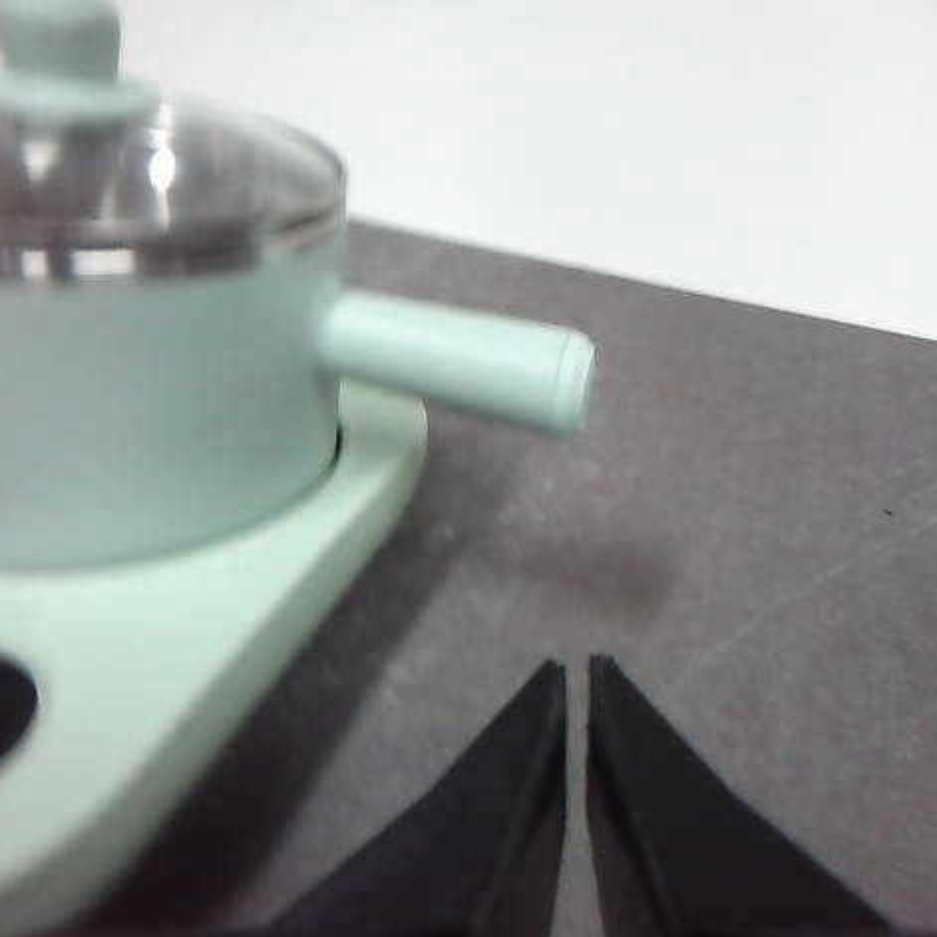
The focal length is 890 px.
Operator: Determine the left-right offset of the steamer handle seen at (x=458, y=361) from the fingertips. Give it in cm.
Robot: left: 3.4
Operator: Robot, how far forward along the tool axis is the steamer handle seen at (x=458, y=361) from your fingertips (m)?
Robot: 0.150
